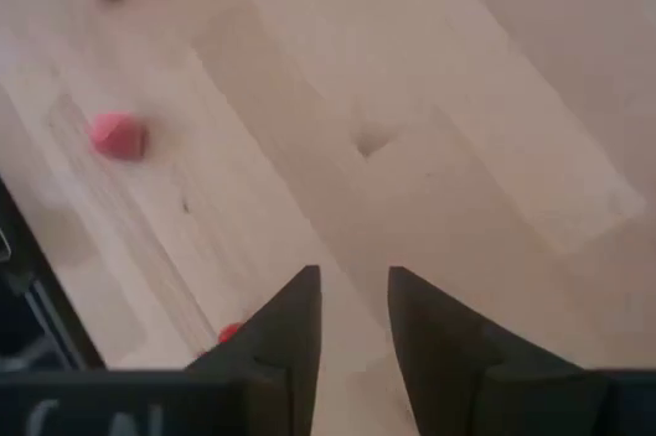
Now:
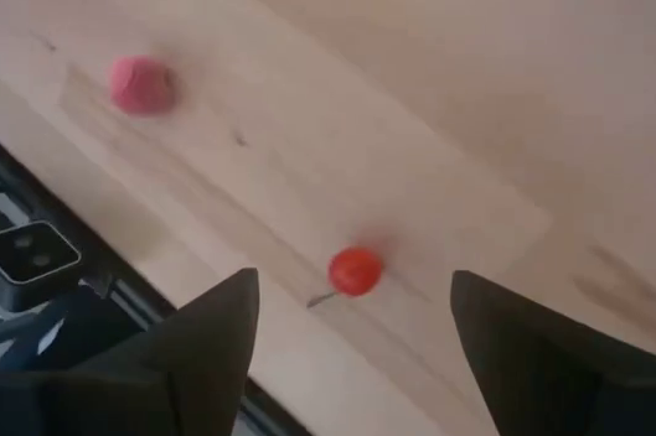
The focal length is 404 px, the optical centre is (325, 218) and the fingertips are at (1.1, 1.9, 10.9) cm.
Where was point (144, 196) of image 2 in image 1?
[88, 219]
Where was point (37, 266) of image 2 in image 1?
out of view
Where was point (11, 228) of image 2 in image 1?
out of view
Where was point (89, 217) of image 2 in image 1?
[30, 216]
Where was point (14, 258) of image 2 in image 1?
out of view
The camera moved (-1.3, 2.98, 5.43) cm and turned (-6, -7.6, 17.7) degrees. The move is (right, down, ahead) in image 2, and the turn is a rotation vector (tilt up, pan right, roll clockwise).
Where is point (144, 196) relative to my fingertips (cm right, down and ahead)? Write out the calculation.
In image 1: (88, 219)
Lens distortion: small
Without the rotation = (88, 219) rotated by (6, 7.6, -17.7) degrees = (159, 238)
Shift in y = 238 - 196 = 42 px
Pixels from centre = 238 - 218 = 20 px
Depth = (focal length * move down - pixels from centre * move ahead) / shift = (404 * 2.98 - 20 * 5.43) / 42 = (1203.92 - 108.6) / 42 = 1095.32 / 42 = 26.1 cm
Right of the camera = (x - centre x) * depth / focal length = (144 - 325) * 26.1 / 404 = -11.7 cm
Down from the camera = (y - centre y) * depth / focal length = (196 - 218) * 26.1 / 404 = -1.4 cm
From the fingertips = (right, down, depth) - fingertips = (-11.7, -1.4, 26.1) - (1.1, 1.9, 10.9) = (-12.8, -3.3, 15.2) cm
If I closed now, would that point be between the fingertips? no
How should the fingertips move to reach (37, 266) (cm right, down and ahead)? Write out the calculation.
In image 1: out of view, so can't triangulate
Depth by eye ~ 24.4 cm
Right of the camera ~ -17.6 cm
Down from the camera ~ 3.0 cm
From the fingertips = (right, down, depth) - fingertips = (-17.6, 3.0, 24.4) - (1.1, 1.9, 10.9) = (-18.7, 1.1, 13.5) cm
If I closed now, would that point be between the fingertips? no
